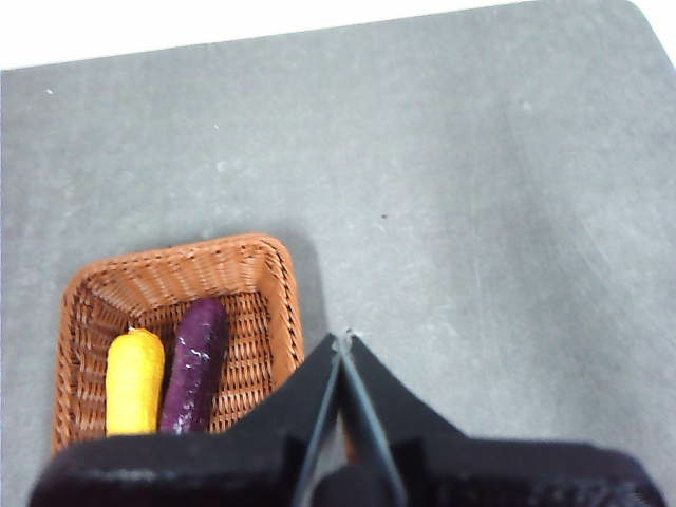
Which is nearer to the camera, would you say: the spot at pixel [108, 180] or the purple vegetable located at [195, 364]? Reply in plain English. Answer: Closer: the purple vegetable located at [195, 364]
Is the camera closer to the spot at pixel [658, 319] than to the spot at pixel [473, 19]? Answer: yes
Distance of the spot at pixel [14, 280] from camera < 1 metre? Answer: yes
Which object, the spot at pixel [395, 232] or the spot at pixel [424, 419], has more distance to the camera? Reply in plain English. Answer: The spot at pixel [395, 232] is the more distant one.
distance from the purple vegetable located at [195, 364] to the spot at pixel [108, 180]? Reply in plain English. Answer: Just about 0.259 metres.
